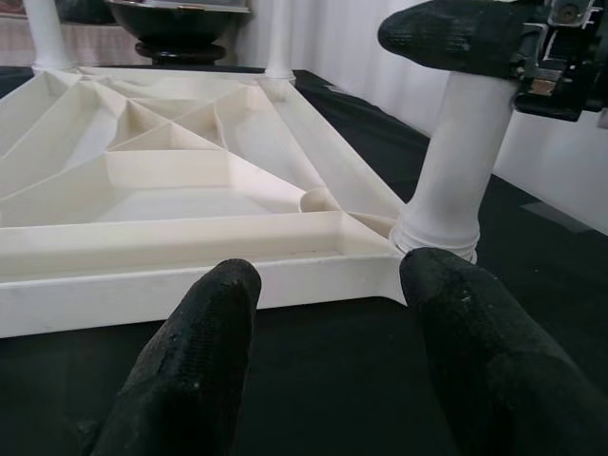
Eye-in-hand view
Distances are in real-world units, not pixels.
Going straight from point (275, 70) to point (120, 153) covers 15.3 inches.
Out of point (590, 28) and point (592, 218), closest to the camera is point (590, 28).
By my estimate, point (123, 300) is 7.8 inches from the camera.
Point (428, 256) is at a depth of 3.6 inches.
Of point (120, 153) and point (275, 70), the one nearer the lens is point (120, 153).
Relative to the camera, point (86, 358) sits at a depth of 7.8 inches.
